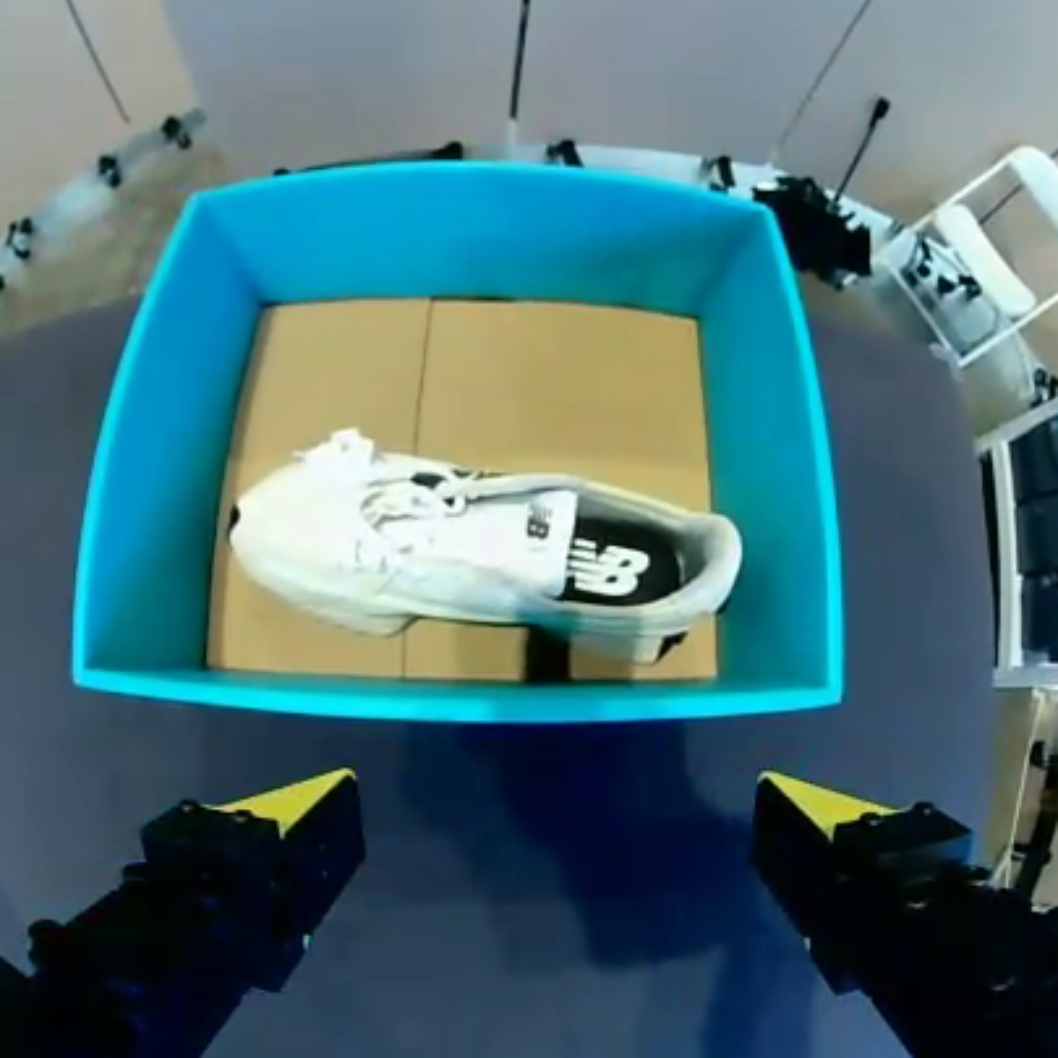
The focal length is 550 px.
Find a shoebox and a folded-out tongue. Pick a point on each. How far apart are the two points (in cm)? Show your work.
Shoebox: pixel (508, 252), depth ≈ 32.8 cm
Folded-out tongue: pixel (518, 534), depth ≈ 25.8 cm
Offset in the image plane ≈ 20.4 cm
Depth offset = 32.8 − 25.8 = 7.0 cm
Total distance = √(offset in the image plane² + depth offset²) = √(20.4² + 7.0²) = 21.6 cm
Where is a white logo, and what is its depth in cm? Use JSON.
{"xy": [612, 568], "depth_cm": 32.0}
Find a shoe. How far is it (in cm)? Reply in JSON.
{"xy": [369, 539], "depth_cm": 26.4}
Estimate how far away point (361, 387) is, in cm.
36.0
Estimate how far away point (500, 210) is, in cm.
28.7
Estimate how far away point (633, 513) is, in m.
0.295
